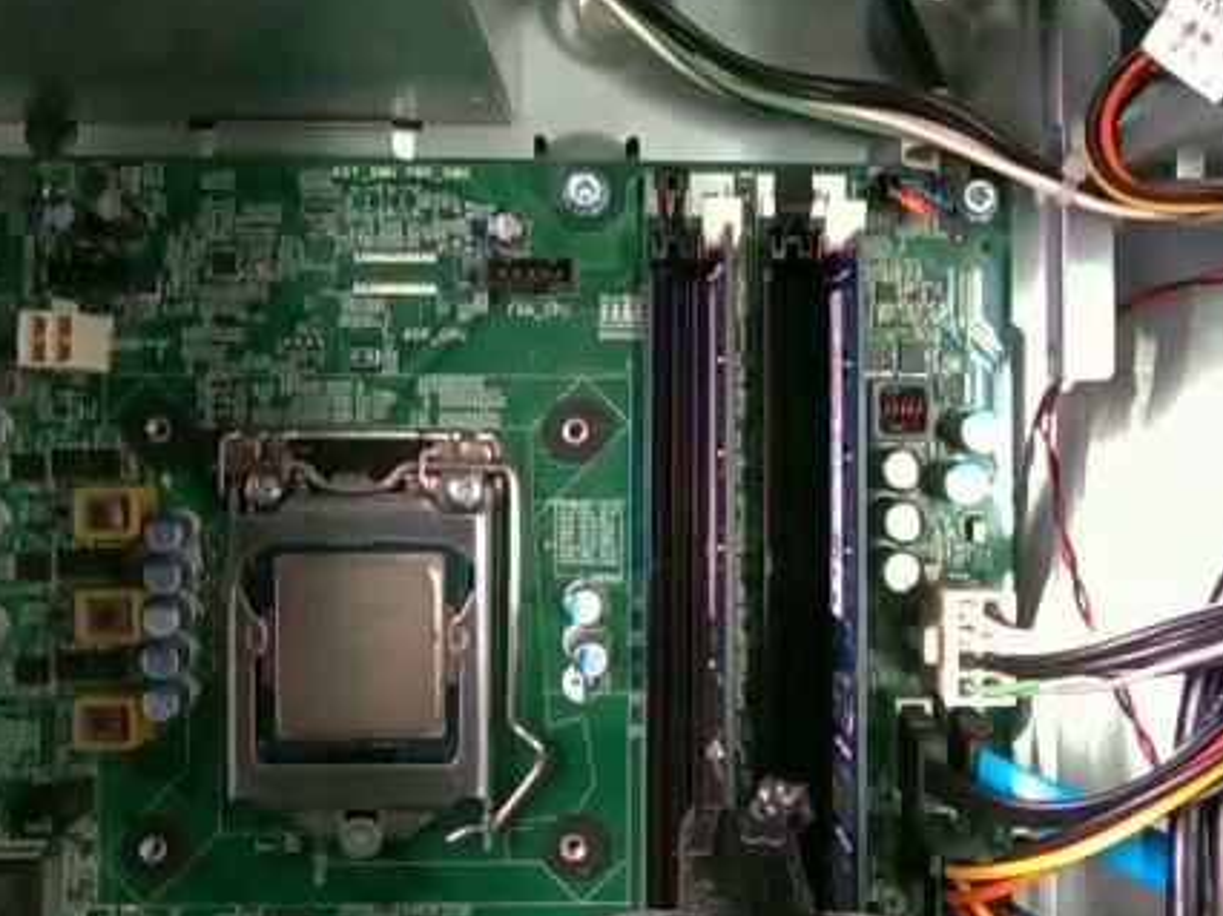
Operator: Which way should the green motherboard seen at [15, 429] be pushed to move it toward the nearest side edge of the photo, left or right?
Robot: left
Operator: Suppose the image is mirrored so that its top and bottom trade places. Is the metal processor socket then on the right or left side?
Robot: left
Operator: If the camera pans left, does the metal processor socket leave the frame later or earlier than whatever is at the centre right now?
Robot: later
